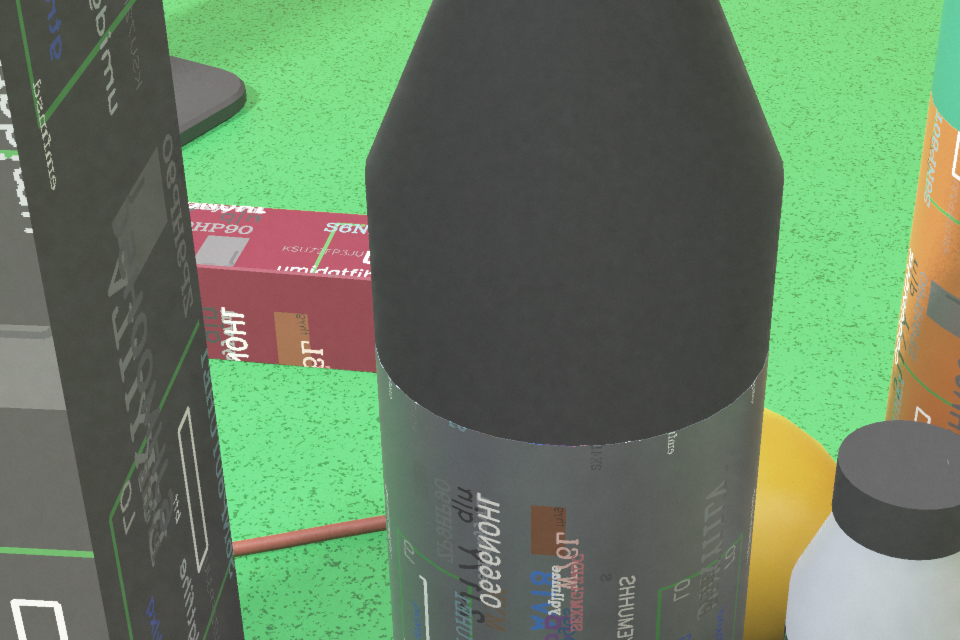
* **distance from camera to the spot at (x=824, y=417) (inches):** 22
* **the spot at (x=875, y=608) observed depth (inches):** 13
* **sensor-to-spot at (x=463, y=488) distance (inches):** 12
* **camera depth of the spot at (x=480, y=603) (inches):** 12
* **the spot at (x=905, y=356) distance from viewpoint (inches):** 17
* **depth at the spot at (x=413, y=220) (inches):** 11
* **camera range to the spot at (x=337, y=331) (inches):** 22
